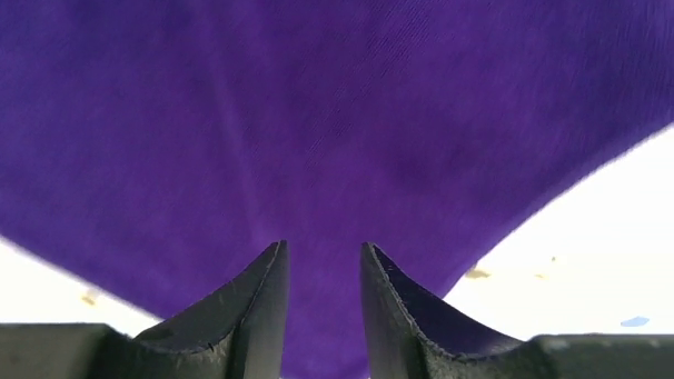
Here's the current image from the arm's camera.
Work out how far the gripper fingertips are from the purple towel near [190, 96]. Use centimetres.
9.8 cm.

